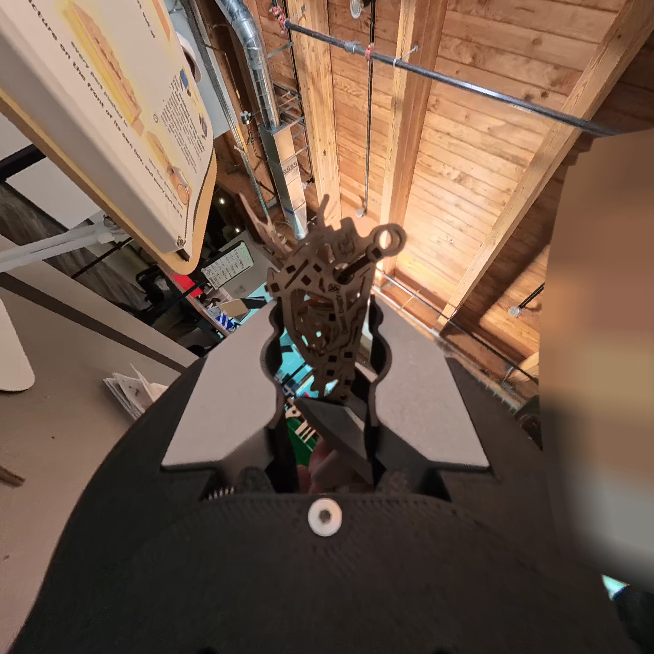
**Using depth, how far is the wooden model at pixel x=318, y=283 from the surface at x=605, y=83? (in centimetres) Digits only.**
238.6

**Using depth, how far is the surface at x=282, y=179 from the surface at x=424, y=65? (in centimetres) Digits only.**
212.7

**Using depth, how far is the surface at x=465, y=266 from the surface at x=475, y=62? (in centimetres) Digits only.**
202.9

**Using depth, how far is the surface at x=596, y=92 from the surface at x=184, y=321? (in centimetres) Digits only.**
359.2

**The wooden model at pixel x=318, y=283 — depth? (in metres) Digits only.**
0.123

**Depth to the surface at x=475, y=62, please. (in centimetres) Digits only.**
208.5

